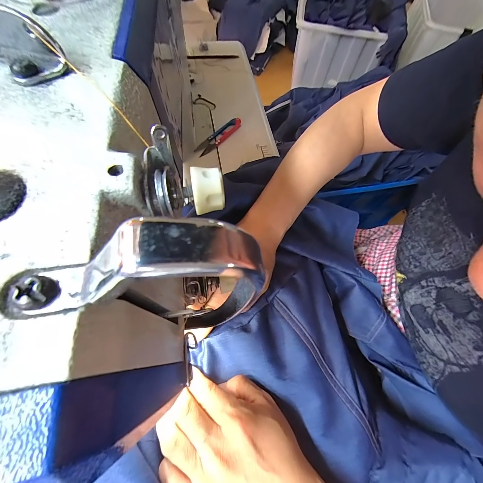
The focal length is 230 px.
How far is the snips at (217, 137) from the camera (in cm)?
39.9
